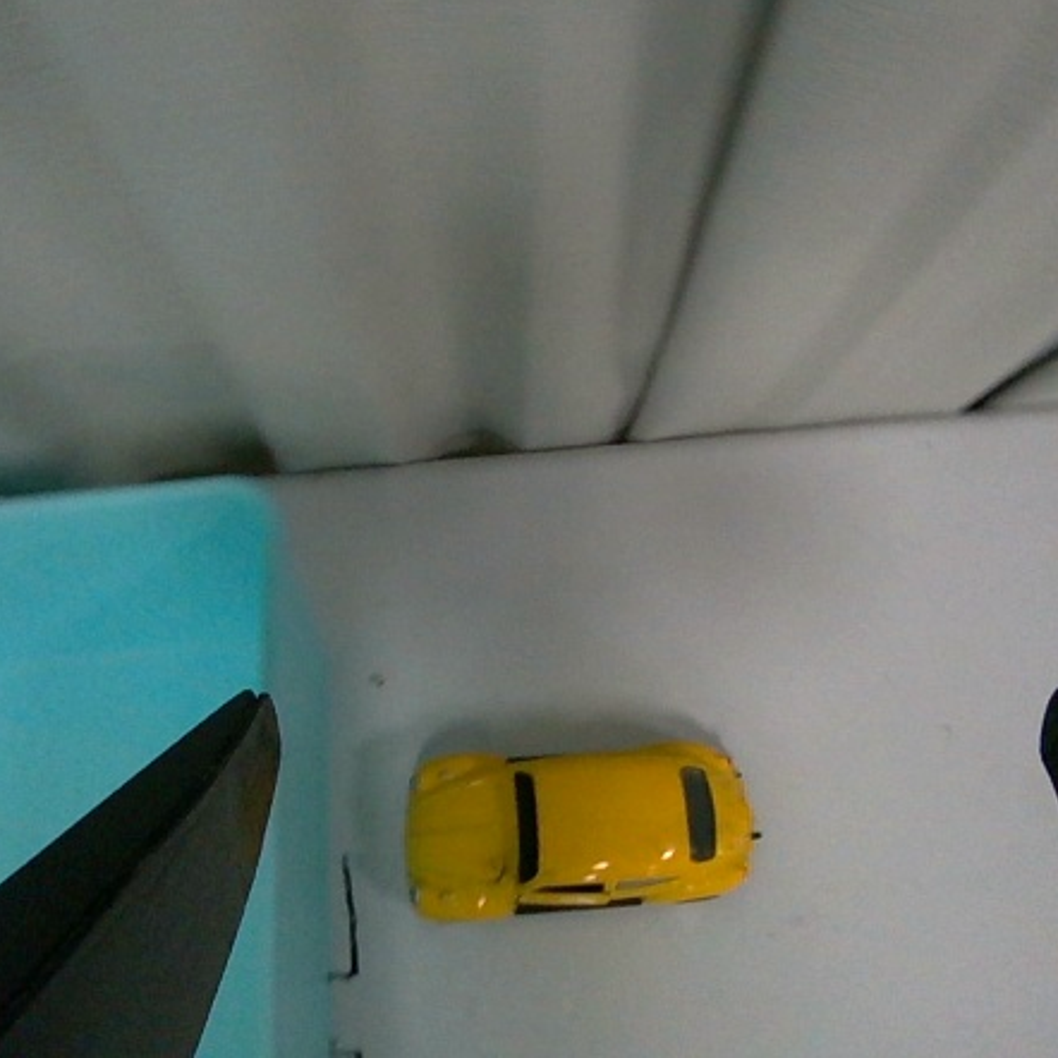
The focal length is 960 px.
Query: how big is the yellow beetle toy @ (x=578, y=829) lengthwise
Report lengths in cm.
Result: 10.1 centimetres
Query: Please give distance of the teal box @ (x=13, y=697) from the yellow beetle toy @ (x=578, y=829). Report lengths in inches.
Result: 7.3 inches
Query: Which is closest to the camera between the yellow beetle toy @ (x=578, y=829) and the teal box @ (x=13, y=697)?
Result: the yellow beetle toy
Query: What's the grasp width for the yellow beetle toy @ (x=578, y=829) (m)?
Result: 0.041 metres
